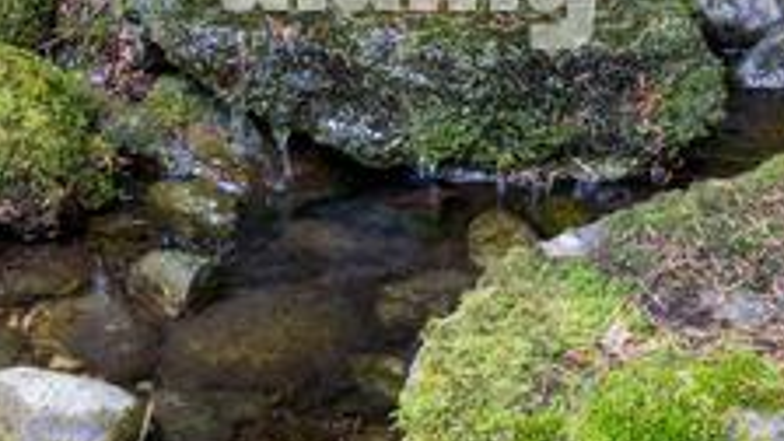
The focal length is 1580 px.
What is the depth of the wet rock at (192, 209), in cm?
457.4
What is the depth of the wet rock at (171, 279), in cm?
417.0
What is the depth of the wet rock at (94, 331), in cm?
397.3
